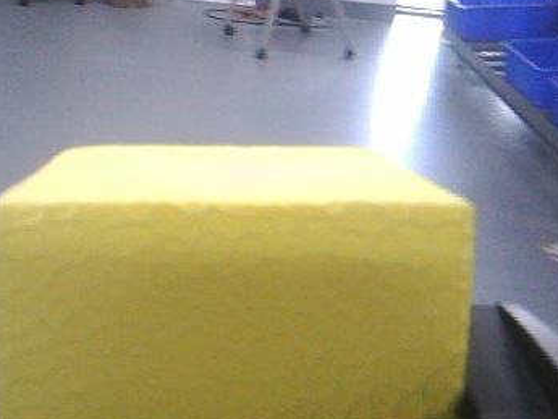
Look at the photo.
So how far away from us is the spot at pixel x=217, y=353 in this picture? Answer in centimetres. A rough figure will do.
8 cm

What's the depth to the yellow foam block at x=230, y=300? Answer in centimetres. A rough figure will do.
8 cm

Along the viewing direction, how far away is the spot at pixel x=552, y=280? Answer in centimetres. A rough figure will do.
233 cm

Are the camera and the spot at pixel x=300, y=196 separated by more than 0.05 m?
yes

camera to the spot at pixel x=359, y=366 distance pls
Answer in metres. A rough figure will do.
0.09 m

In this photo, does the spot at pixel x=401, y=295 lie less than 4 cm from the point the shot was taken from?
no

